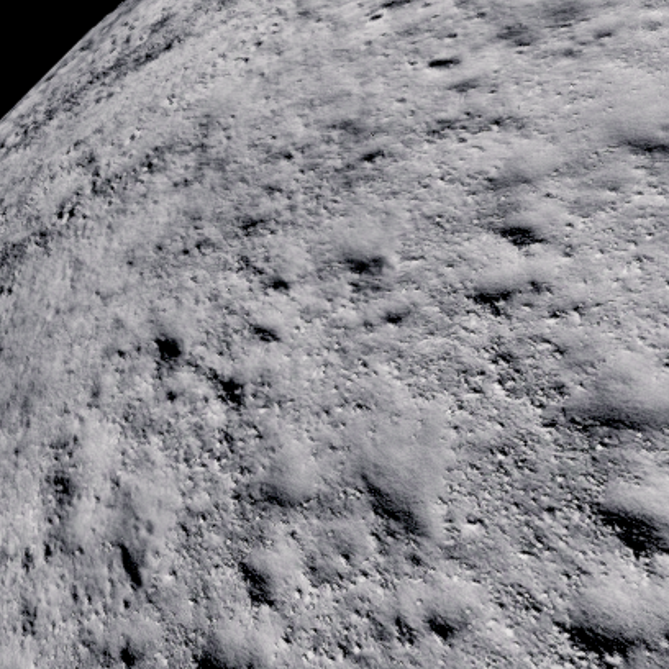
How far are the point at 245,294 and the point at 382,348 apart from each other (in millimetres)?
3480

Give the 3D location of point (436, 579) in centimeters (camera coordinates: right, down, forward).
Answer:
(107, 258, 532)

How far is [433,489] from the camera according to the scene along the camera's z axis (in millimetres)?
5943

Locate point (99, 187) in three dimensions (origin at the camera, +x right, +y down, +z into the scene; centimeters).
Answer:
(-797, -486, 1788)

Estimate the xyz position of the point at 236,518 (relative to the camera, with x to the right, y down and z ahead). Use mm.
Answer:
(-1343, 2537, 6870)

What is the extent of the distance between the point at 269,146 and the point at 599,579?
11.3m

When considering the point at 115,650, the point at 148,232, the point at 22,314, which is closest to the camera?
the point at 115,650

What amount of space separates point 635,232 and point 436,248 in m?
2.55

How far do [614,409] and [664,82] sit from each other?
201 inches

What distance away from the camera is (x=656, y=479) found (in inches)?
200

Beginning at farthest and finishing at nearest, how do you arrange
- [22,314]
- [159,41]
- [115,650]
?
[159,41]
[22,314]
[115,650]

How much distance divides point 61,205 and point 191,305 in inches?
459

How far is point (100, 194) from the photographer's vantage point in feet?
56.9

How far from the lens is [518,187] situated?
819cm

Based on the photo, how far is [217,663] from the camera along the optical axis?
5.74 m

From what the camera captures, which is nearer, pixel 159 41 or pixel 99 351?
pixel 99 351

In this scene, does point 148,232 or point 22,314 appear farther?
point 22,314

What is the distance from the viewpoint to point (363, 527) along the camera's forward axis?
6010mm

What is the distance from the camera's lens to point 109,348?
1109cm

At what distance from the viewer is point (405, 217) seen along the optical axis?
9.01 metres

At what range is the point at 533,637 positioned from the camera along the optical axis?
467 centimetres

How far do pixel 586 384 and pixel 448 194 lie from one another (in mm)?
4135
